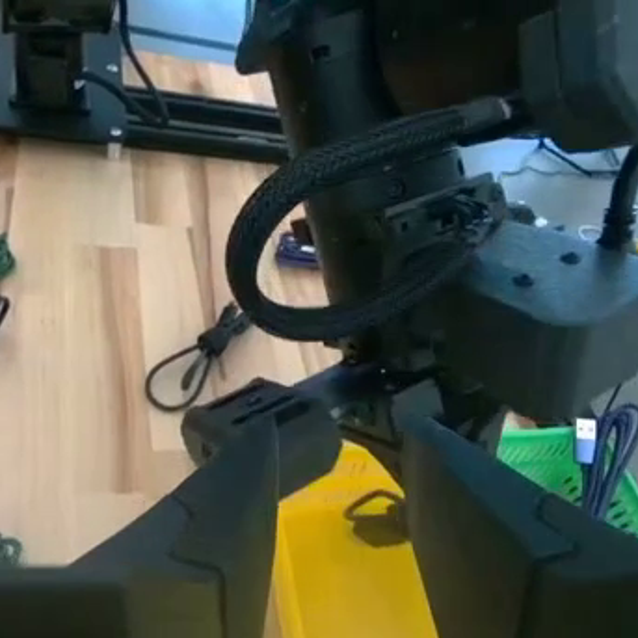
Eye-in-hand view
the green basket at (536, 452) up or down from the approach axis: Down.
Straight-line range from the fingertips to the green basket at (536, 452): 33.0 cm.
